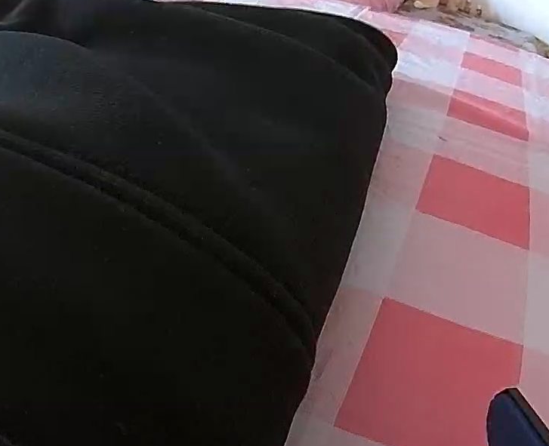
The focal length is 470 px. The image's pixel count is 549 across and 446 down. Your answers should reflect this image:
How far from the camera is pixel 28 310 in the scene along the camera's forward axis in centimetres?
9.2

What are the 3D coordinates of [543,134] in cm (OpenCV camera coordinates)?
(20.1, -7.1, 30.7)

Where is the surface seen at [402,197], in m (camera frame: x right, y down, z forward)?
(0.065, -0.014, 0.232)

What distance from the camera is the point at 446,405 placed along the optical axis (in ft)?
0.476

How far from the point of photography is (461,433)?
0.448ft

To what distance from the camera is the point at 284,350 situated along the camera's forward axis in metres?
0.119

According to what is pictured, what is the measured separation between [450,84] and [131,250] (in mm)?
331

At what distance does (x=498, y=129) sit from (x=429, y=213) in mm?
132

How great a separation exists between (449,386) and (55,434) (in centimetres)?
13.0

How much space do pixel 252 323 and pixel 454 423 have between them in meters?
0.082

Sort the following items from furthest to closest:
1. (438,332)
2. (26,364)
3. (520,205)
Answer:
(520,205)
(438,332)
(26,364)

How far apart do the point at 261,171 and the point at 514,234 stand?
0.141 metres

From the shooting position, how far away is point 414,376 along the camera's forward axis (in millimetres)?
154

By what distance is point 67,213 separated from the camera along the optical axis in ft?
0.350

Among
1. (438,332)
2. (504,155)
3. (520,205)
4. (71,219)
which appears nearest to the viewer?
(71,219)

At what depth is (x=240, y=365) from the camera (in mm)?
111

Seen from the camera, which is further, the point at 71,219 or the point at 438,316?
the point at 438,316

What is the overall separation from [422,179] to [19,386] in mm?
219

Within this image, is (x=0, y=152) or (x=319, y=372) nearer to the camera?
(x=0, y=152)

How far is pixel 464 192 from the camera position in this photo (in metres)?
0.241

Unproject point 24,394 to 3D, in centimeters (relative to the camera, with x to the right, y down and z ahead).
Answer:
(-5.3, 3.4, 8.3)

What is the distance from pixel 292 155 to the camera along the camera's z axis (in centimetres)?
17.1

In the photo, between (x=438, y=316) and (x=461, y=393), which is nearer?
(x=461, y=393)
